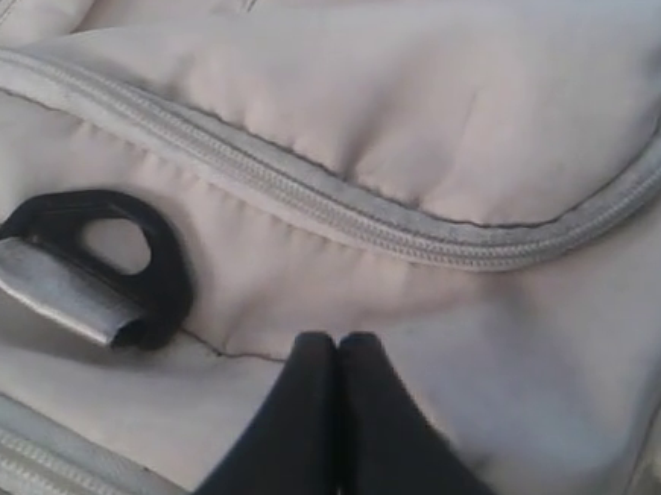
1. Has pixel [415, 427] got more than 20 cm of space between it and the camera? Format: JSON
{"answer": false}
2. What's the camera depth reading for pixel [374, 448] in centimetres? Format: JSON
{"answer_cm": 8.5}
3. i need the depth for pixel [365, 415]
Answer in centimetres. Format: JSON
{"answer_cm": 9.2}
